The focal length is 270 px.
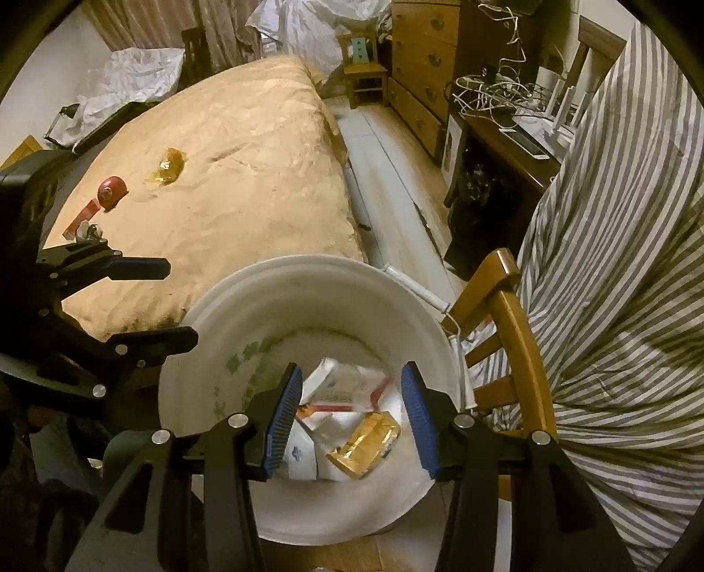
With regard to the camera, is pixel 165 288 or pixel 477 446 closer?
pixel 477 446

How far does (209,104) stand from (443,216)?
990 millimetres

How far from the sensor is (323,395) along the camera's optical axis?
0.308 m

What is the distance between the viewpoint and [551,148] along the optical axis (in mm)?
537

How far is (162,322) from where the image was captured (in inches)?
11.11

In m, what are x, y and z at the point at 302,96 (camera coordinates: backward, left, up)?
(-0.534, 0.126, 0.508)

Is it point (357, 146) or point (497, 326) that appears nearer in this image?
point (497, 326)

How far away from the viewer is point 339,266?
245mm

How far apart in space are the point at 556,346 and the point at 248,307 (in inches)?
22.01

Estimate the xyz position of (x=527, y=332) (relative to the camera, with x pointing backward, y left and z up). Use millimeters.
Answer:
(-235, -182, -37)

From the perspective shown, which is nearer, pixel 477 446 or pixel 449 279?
pixel 477 446

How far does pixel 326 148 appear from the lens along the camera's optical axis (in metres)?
0.418

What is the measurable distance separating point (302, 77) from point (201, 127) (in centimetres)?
38.0

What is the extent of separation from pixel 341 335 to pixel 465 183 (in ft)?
2.469

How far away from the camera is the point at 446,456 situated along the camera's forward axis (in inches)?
2.48

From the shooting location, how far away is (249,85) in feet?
2.086

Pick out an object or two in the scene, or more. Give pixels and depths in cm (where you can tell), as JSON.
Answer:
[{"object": "wooden chair", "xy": [506, 317], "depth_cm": 25.2}, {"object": "orange wrapper", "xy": [365, 444], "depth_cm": 33.9}, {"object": "yellow wrapper", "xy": [170, 169], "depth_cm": 40.9}, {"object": "red strip", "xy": [82, 215]}, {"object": "white bin", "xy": [211, 343], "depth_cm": 26.4}]

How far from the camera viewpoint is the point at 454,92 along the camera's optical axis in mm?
725
